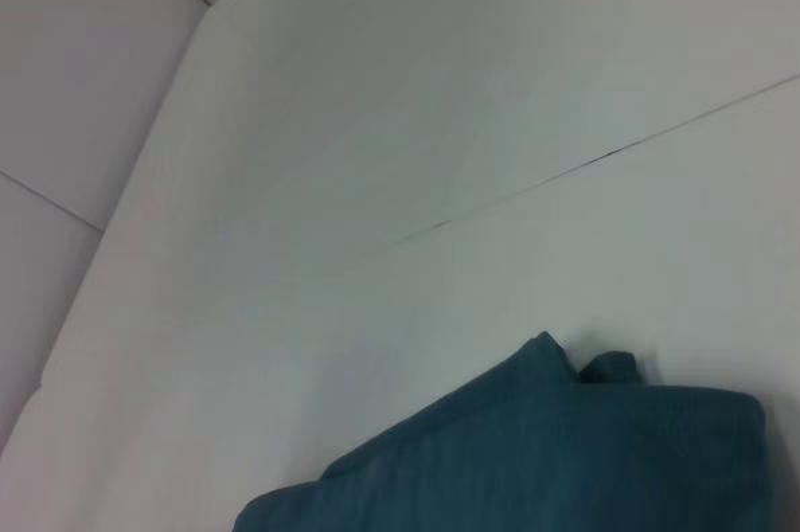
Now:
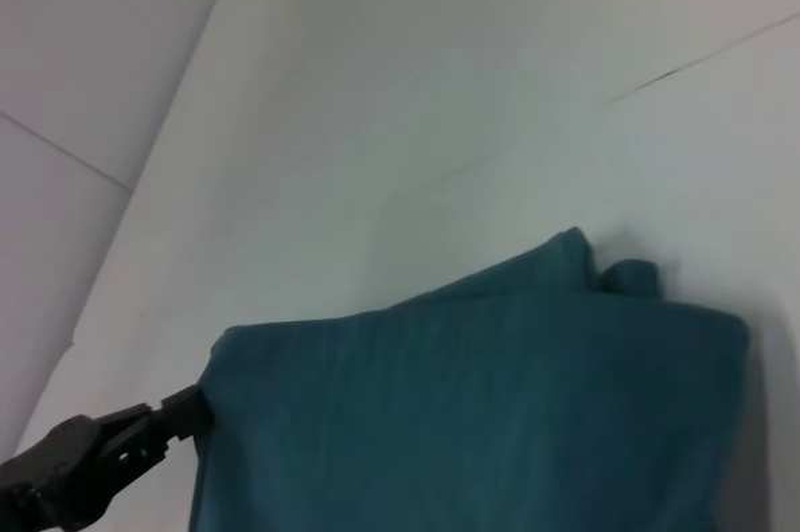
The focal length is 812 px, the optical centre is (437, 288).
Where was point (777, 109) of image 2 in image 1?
[710, 193]
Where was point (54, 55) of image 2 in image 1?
[26, 98]
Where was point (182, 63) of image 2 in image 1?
[153, 105]
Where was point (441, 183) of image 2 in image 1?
[405, 242]
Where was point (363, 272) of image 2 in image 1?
[330, 326]
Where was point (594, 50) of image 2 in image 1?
[548, 123]
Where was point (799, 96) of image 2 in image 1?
[729, 181]
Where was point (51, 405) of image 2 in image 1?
[18, 447]
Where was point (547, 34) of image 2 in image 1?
[505, 104]
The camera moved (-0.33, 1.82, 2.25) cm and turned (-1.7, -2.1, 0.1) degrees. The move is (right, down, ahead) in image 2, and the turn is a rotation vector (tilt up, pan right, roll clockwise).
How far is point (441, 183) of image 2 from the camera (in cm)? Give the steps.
In image 1: (405, 242)
Lens distortion: small
With the camera's turn undone = (405, 242) rotated by (1.7, 2.1, -0.1) degrees = (435, 218)
Disparity in y = 218 − 183 = 35 px
Pixels from centre = 218 − 288 = -70 px
Depth = (focal length × move down − pixels from centre × move ahead) / disparity = (812 × 1.82 − (-70) × 2.25) / 35 = (1477.84 − (-157.5)) / 35 = 1635.34 / 35 = 46.7 cm
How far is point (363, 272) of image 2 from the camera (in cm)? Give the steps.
In image 1: (330, 326)
Lens distortion: small
With the camera's turn undone = (330, 326) rotated by (1.7, 2.1, -0.1) degrees = (360, 302)
Disparity in y = 302 − 272 = 30 px
Pixels from centre = 302 − 288 = 14 px
Depth = (focal length × move down − pixels from centre × move ahead) / disparity = (812 × 1.82 − 14 × 2.25) / 30 = (1477.84 − 31.5) / 30 = 1446.34 / 30 = 48.2 cm
